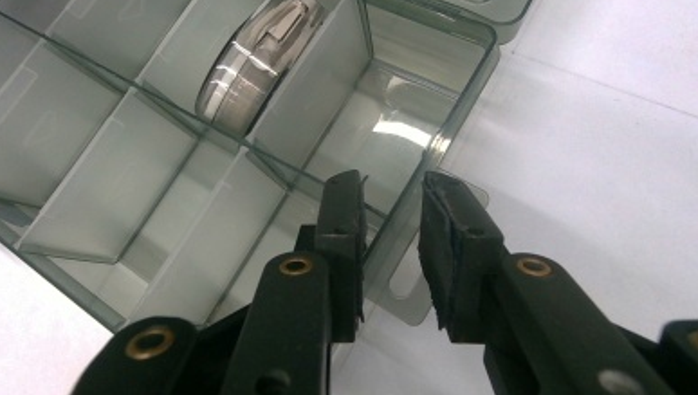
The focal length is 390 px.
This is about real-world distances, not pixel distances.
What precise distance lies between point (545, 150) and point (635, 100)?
0.038m

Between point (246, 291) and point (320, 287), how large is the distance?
0.090m

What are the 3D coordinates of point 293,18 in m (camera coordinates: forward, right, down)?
(0.128, -0.018, -0.058)

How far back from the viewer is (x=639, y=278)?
0.408 ft

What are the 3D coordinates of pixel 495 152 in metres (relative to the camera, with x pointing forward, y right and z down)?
(0.145, 0.055, -0.017)

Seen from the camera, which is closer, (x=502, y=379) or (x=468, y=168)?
(x=502, y=379)

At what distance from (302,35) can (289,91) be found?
21 millimetres

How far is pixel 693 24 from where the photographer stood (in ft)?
0.470

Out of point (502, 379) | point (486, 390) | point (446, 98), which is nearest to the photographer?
point (502, 379)

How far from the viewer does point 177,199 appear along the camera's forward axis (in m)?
0.164

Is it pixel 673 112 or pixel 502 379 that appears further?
pixel 673 112

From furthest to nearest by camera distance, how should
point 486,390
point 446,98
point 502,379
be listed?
point 446,98
point 486,390
point 502,379

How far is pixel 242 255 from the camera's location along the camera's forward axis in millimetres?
147

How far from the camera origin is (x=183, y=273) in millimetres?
119

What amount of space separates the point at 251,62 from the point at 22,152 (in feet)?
0.353

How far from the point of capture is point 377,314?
13.7 cm

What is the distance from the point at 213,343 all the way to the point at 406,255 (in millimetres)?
87

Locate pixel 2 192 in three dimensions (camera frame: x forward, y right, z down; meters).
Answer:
(0.157, -0.136, -0.002)

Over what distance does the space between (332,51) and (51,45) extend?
107 millimetres

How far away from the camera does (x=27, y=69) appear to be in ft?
0.478

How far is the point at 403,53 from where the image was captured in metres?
0.160

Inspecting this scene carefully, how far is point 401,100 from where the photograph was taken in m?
0.156
